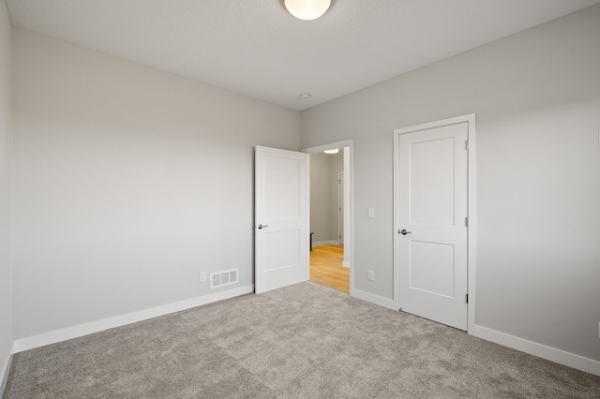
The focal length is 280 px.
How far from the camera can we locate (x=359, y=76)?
334 cm

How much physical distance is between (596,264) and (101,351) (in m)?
3.99

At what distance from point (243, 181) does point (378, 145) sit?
6.11ft

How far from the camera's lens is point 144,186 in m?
3.07

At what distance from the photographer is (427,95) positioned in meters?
3.08

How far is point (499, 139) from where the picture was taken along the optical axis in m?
2.56

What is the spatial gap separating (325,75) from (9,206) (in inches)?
127

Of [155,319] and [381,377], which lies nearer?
[381,377]

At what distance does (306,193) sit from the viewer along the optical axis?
14.9 ft

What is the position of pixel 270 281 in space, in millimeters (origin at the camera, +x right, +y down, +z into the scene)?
(-425, 1181, 4074)

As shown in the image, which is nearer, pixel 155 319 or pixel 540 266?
pixel 540 266

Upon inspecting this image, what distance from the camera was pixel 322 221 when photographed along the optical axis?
27.2 feet

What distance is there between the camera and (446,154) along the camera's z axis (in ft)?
9.56

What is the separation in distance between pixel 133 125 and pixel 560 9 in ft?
12.8

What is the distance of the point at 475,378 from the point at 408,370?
1.50ft

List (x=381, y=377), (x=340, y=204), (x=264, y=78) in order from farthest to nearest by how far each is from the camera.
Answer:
(x=340, y=204) → (x=264, y=78) → (x=381, y=377)

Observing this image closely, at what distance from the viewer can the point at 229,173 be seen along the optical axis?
12.5ft

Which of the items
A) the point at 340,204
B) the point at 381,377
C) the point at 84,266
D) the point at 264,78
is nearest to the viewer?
the point at 381,377

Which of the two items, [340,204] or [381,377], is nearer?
[381,377]

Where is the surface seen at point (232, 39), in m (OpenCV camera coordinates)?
(-0.61, -1.46, 2.59)

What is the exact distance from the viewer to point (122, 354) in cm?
235

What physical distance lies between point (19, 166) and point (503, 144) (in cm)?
422

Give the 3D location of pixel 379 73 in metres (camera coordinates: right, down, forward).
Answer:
(0.91, -1.46, 3.27)
